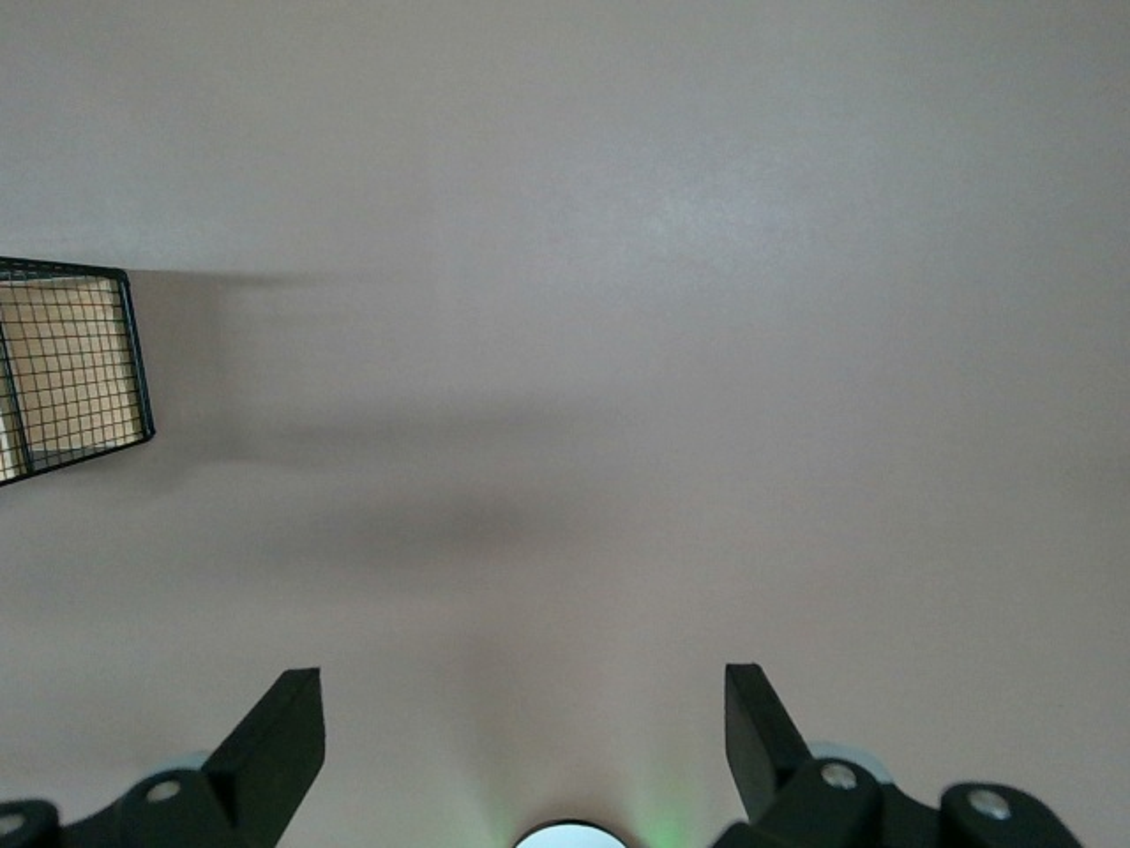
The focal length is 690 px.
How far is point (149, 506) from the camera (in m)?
0.655
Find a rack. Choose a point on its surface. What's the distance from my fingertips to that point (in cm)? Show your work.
Where the fingertips would meet: pixel (524, 675), depth ≈ 16.4 cm
Rack: pixel (62, 371), depth ≈ 53.8 cm
Forward = object depth - fingertip depth = 53.8 - 16.4 = 37.4 cm
Right of the fingertips ≈ -39.2 cm
Down from the fingertips ≈ -10.3 cm
Distance = √(forward² + right² + down²) = √(37.4² + (-39.2)² + (-10.3)²) = 55.1 cm
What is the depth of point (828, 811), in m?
0.096
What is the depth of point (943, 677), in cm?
66.8
